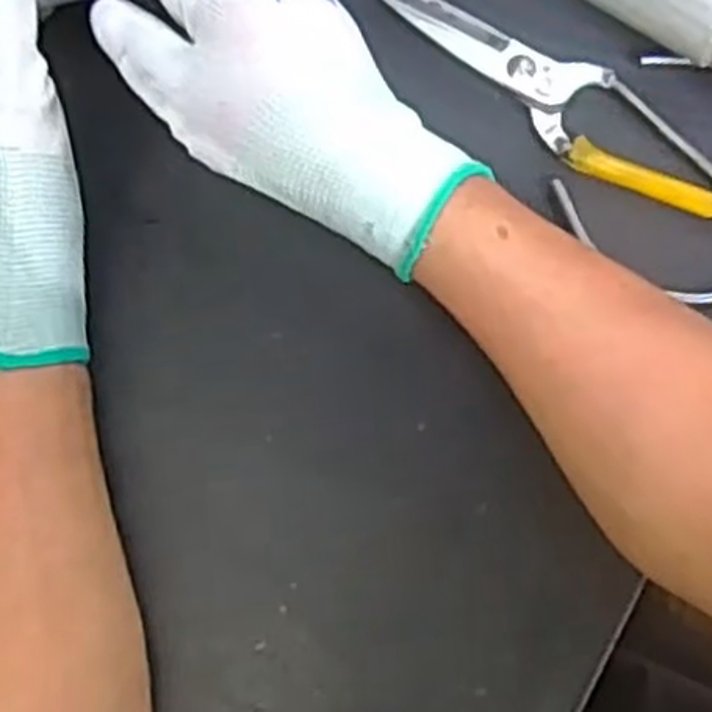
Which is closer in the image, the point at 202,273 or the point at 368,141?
the point at 368,141

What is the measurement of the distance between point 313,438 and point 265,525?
0.037 meters

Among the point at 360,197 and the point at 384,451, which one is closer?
the point at 360,197

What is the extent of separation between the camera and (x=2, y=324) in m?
0.375

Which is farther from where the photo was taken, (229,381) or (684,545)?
(229,381)

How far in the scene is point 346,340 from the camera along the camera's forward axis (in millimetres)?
418

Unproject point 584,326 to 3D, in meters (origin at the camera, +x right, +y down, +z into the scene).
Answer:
(0.077, -0.010, 0.352)

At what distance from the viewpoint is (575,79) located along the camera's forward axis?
16.71 inches

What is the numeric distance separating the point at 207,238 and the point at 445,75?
0.118 meters

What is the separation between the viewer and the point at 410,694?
39.2cm

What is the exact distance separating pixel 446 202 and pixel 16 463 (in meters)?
0.170

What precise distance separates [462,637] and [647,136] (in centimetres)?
21.0

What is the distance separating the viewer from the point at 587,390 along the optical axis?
0.354 metres

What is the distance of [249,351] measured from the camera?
0.423 metres

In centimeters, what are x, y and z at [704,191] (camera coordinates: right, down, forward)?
(14.0, -6.6, 41.4)

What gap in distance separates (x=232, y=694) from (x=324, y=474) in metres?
0.085

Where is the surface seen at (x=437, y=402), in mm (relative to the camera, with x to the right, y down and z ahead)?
(32, 18, 408)

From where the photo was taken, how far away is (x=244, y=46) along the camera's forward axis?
365 millimetres

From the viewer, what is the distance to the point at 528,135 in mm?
427

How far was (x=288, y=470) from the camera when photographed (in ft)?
1.357

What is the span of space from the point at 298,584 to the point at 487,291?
0.435 ft
